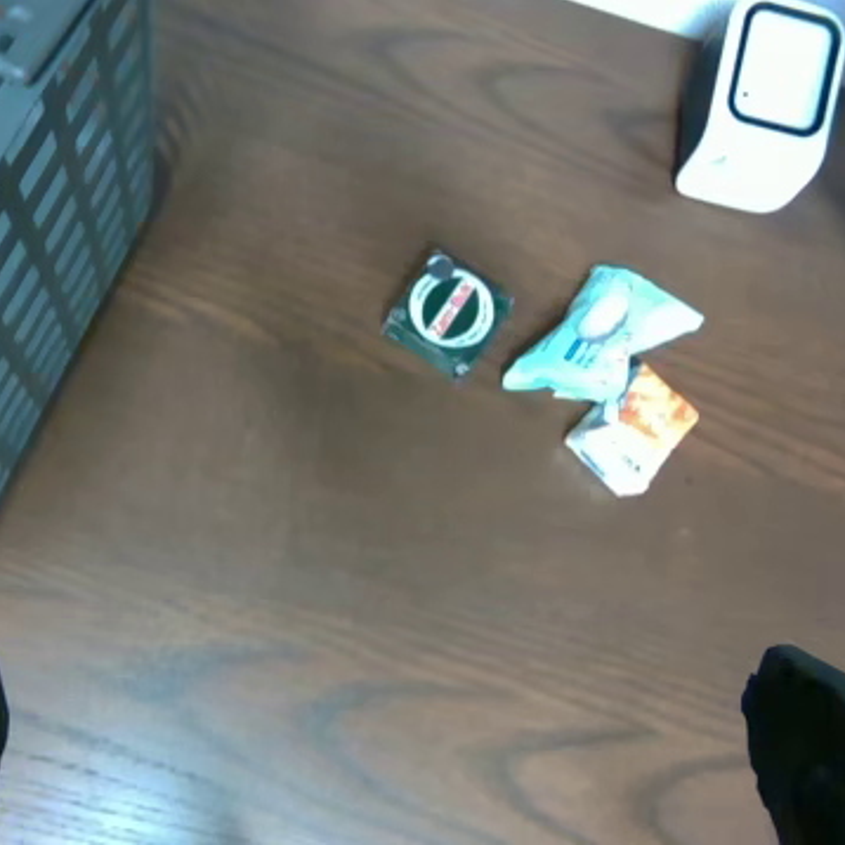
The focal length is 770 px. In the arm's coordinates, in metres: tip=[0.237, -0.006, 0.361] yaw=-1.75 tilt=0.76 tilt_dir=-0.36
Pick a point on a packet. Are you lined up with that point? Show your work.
Packet: pixel (629, 315)
Going straight down, the gripper lands at: (258, 658)
Gap right in the image ≈ 0.224 m
Gap up in the image ≈ 0.214 m
Image right, in the arm's axes = (cos(yaw), sin(yaw)) = (cos(-1.75), sin(-1.75)) = (-0.178, -0.984)
Image up, in the arm's axes = (-sin(yaw), cos(yaw)) = (0.984, -0.178)
Move = gap right × image right + gap up × image up = 0.224 × (-0.178, -0.984) + 0.214 × (0.984, -0.178) = (0.171, -0.259) m
Goal = tip + move = (0.237, -0.006) + (0.171, -0.259) = (0.408, -0.265) m
Distance to move = √(0.171² + (-0.259)²) = 0.310 m
Lined up (within 0.02 m)? 0.310 ≥ 0.02, so no
